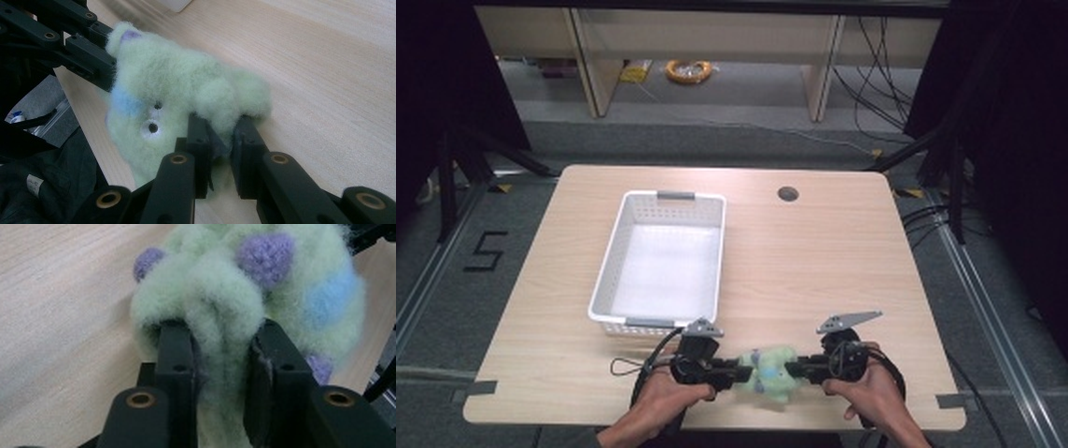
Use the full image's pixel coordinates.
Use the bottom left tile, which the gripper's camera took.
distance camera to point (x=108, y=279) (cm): 14.3
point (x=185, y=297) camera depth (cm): 9.2
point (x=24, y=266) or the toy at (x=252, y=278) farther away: point (x=24, y=266)
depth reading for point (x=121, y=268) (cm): 14.8
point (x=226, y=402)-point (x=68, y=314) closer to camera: point (x=226, y=402)
